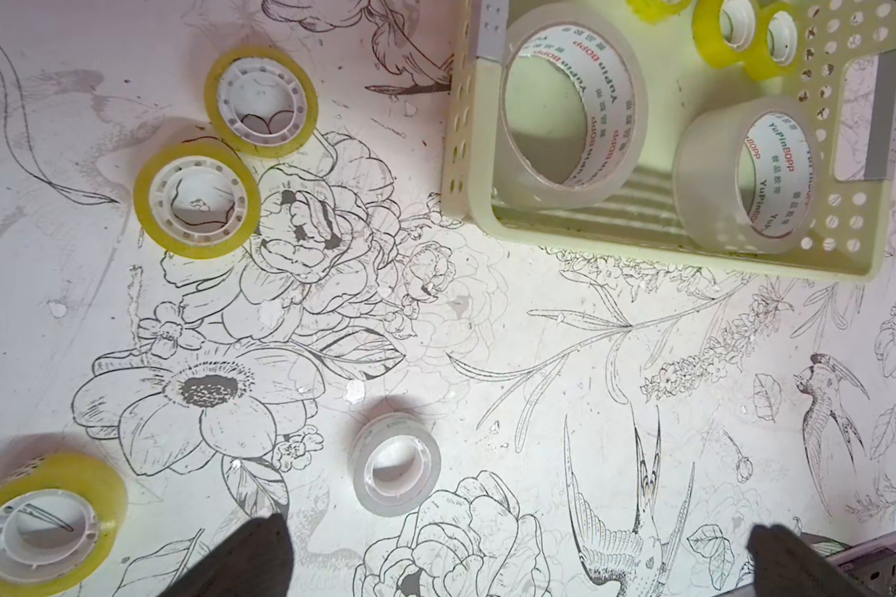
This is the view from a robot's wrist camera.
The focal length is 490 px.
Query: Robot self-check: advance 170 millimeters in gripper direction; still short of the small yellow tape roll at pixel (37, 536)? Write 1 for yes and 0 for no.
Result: 0
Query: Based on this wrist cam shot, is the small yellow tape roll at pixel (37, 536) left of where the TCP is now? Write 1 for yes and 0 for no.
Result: 1
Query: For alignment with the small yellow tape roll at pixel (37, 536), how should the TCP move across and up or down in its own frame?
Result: left 206 millimeters / down 101 millimeters
